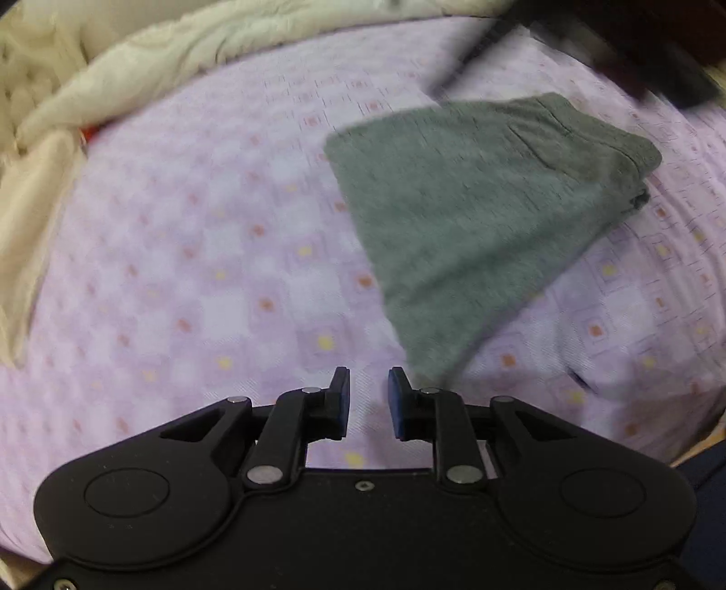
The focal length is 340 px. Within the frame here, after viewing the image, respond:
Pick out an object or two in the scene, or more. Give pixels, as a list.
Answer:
- purple patterned bedsheet [204,272]

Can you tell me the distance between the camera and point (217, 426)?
0.252 feet

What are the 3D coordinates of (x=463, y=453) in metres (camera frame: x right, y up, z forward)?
(0.022, -0.034, 0.068)

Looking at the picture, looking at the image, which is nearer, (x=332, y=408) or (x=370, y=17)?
(x=332, y=408)

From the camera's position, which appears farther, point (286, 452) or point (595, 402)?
point (595, 402)

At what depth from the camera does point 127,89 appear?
1.777 ft

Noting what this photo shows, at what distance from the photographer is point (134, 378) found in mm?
226

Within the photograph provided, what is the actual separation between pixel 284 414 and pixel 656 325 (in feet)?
0.831

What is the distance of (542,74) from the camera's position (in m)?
0.370

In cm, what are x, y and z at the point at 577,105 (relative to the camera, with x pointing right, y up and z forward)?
(27.2, 25.0, 31.7)

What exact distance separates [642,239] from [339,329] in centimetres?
26.4

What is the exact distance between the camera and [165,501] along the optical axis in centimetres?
4.7

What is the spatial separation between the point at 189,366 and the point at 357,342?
0.423 feet

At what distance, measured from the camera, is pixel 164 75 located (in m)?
0.566

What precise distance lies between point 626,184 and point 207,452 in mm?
352

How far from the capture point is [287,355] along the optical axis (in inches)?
8.80

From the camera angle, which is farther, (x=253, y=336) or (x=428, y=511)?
(x=253, y=336)

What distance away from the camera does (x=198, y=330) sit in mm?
240
